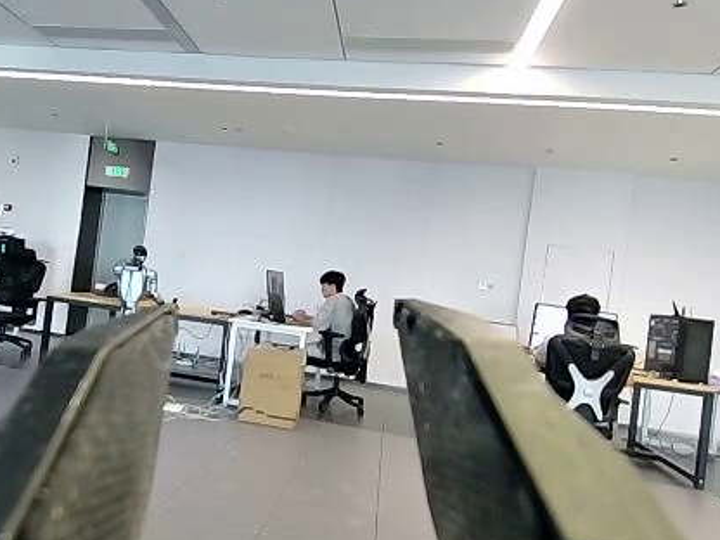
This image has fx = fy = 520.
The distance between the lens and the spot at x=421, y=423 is 8.5 centimeters.
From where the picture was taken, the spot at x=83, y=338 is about 7.3 centimeters away.
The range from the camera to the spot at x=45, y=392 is 6.3 centimeters.
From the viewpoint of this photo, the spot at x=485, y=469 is 6.5 centimeters away.
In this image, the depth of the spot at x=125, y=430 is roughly 7.1 centimeters.
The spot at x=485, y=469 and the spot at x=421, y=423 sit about 2.1 centimeters from each other.
